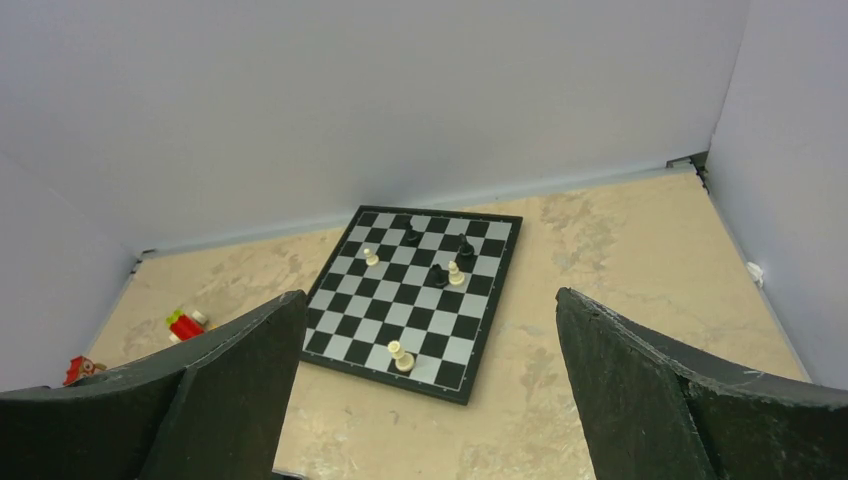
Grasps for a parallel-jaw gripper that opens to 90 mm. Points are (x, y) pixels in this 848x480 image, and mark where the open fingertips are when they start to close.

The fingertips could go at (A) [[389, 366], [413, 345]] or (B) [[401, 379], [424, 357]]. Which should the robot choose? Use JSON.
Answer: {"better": "A", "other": "misses"}

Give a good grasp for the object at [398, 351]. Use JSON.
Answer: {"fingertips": [[391, 367], [415, 349]]}

